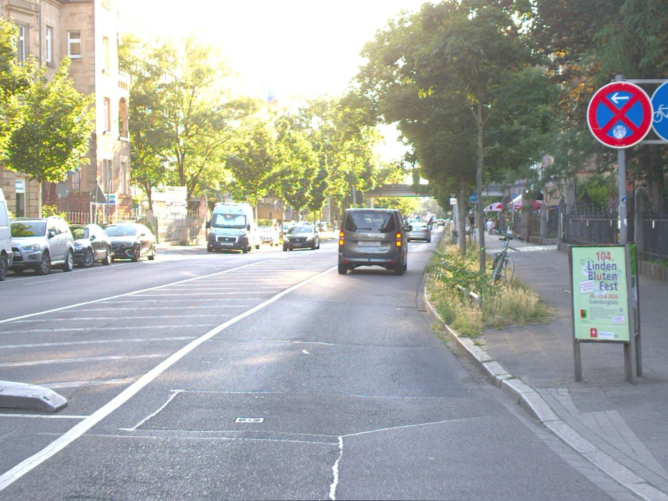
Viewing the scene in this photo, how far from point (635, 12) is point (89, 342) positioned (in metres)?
13.7

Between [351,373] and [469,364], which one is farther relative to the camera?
[469,364]

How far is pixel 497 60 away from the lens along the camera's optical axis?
2469 centimetres

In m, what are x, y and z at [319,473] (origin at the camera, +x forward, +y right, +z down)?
(9.45, -0.10, 1.46)

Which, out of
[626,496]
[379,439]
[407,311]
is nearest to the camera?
[626,496]

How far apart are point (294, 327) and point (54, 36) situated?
57227 millimetres

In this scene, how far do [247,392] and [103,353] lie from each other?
146 inches

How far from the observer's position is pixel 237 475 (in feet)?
30.6

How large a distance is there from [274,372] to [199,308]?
10.2 m

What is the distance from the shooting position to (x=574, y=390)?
13391mm

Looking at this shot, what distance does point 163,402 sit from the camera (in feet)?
42.4

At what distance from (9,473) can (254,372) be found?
6310 millimetres

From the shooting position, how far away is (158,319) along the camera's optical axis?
23202 mm

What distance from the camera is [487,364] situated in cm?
1659

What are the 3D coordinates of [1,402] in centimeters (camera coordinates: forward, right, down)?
(1164, -270, 122)

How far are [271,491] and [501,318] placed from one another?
1180cm

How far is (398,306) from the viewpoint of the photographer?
28.6 metres

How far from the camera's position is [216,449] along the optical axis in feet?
34.1

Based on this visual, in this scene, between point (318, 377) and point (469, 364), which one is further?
point (469, 364)

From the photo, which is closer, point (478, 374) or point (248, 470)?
point (248, 470)

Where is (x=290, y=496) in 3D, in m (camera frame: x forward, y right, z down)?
(8.68, -0.26, 1.48)

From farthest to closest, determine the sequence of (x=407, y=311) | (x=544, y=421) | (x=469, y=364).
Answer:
(x=407, y=311)
(x=469, y=364)
(x=544, y=421)

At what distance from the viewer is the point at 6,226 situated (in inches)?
1468
